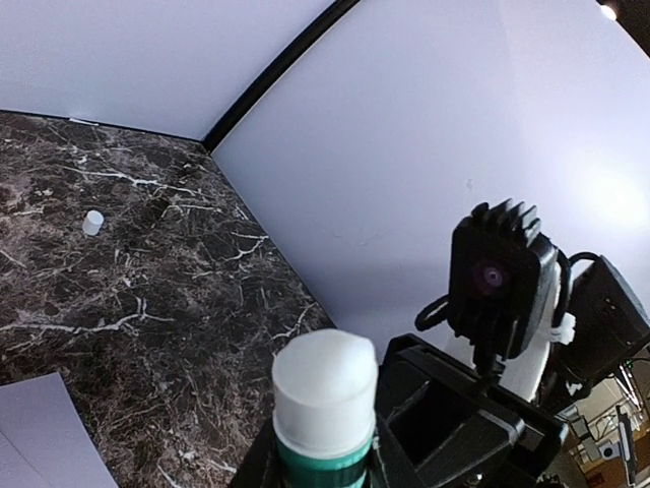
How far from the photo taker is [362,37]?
2.294ft

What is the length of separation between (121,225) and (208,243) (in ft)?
0.544

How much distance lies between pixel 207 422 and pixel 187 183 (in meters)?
0.455

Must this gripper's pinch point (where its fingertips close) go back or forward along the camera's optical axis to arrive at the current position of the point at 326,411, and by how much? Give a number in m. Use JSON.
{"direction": "back", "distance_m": 0.031}

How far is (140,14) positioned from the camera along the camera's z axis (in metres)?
0.428

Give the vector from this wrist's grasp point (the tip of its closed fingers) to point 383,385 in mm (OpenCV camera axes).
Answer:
(26, 5, 46)

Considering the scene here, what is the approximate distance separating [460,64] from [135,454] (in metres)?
0.785

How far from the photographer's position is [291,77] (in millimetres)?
779

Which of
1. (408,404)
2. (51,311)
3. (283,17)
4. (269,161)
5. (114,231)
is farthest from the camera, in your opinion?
(269,161)

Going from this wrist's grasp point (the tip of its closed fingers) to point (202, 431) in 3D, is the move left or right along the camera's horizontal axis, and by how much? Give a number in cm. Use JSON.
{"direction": "left", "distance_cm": 12.6}

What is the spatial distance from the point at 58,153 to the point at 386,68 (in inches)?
25.78

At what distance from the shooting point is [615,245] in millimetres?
532

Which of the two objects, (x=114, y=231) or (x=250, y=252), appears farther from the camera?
(x=250, y=252)

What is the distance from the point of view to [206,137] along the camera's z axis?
85.6 cm

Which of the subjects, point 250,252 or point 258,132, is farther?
point 258,132

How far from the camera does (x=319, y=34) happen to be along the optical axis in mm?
728

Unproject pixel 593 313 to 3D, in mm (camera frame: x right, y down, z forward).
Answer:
(149, 37, 144)

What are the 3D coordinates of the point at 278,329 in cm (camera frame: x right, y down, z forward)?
(-6.2, 13.9, 56.2)

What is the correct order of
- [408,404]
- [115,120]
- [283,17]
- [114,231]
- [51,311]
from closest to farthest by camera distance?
[408,404], [51,311], [114,231], [115,120], [283,17]

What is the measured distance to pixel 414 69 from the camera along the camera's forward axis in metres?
0.664

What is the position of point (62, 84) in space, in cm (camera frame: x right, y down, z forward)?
(-41.8, -26.4, 42.6)

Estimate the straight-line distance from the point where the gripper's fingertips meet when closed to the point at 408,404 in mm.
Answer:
51

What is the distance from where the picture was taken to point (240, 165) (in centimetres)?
86.0

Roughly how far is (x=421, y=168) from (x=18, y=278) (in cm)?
69.8

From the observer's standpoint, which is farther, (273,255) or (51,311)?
(273,255)

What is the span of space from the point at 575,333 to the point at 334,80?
731mm

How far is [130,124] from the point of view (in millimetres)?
621
